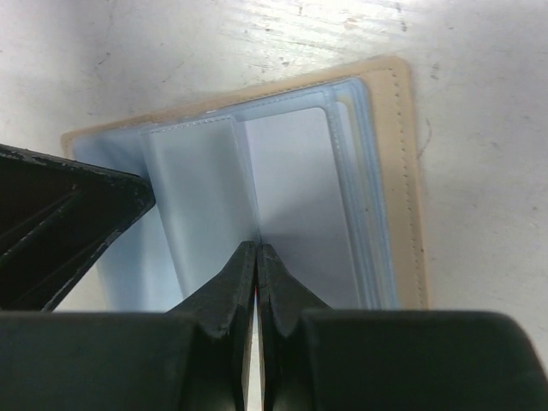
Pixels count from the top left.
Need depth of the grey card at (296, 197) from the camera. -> 6 inches.
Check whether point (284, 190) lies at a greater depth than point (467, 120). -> Yes.
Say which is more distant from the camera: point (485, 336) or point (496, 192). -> Point (496, 192).
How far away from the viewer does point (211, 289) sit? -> 4 inches.
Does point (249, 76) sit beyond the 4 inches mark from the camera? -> Yes.
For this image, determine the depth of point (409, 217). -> 5 inches.
